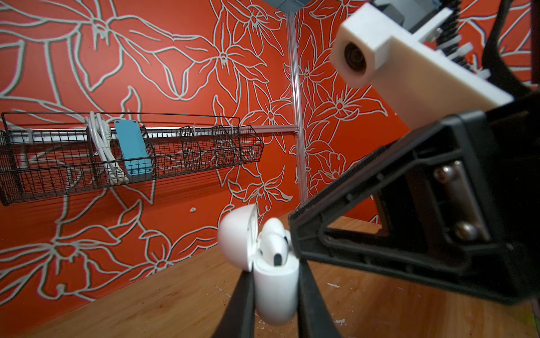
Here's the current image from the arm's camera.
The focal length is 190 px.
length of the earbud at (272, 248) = 2.4 cm.
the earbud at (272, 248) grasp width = 1.3 cm.
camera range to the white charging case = 7.9 cm.
